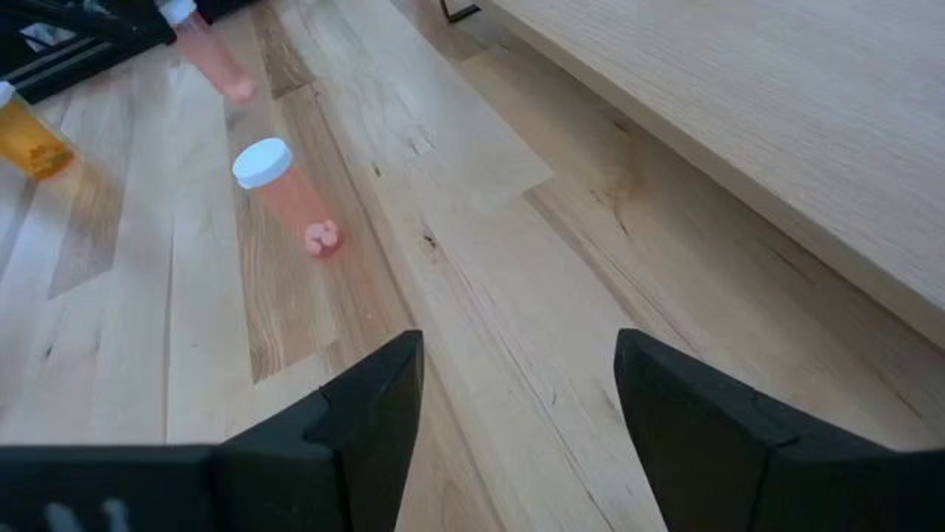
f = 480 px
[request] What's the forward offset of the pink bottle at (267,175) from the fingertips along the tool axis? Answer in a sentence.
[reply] Measured along the approach axis, the fingertips are short of the pink bottle at (267,175) by 0.12 m.
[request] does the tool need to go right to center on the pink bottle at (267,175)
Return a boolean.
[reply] false
